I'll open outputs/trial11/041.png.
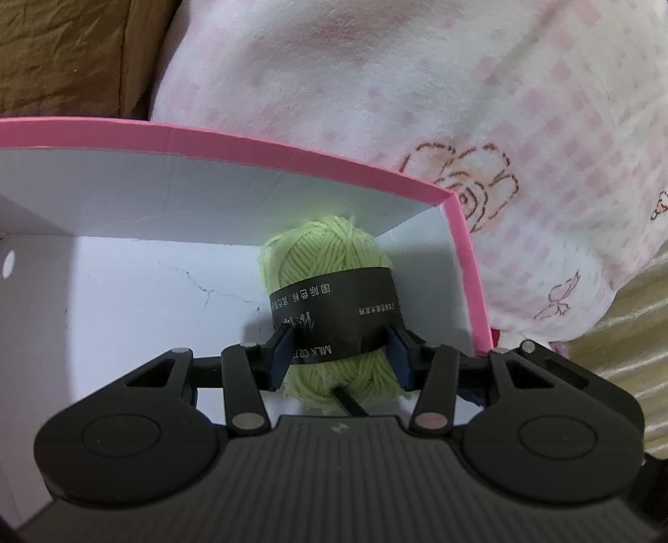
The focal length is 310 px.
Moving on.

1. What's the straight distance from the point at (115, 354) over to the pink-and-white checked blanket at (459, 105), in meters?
0.230
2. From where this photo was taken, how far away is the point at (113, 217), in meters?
0.129
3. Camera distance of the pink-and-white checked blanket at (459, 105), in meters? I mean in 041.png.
0.138
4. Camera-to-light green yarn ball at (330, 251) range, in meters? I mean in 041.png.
0.145
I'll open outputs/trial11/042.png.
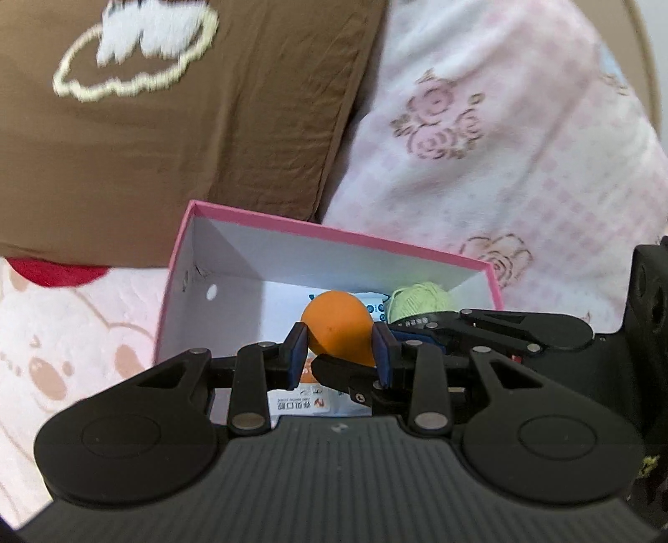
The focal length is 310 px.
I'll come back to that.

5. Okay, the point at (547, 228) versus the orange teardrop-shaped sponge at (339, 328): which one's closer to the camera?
orange teardrop-shaped sponge at (339, 328)
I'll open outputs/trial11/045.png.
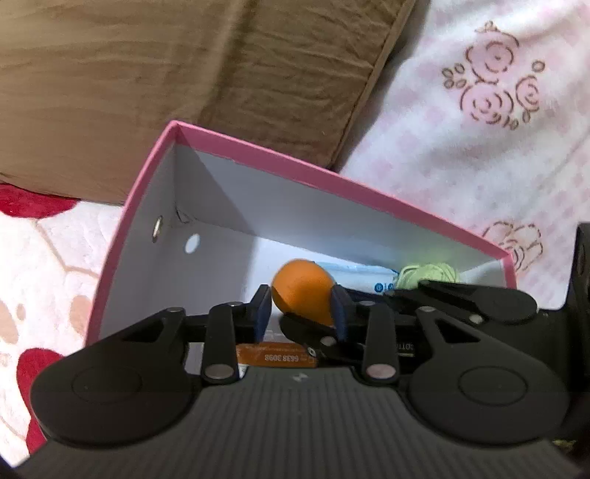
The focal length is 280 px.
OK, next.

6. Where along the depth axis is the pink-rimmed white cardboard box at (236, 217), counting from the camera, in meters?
0.198
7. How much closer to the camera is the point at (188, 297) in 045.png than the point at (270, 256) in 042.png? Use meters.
0.074
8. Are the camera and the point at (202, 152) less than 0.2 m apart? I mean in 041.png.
Yes
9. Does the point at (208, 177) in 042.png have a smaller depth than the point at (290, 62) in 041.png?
No
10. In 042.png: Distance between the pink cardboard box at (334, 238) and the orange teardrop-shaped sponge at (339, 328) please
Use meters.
0.108
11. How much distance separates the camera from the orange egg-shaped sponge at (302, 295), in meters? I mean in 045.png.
0.149
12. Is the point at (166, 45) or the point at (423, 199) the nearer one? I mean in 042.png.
point at (166, 45)
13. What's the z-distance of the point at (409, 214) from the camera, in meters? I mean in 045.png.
0.162
